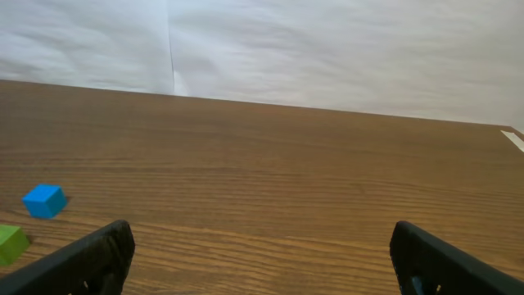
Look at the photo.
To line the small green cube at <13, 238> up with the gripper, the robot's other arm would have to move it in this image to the right.
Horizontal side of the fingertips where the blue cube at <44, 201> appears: left
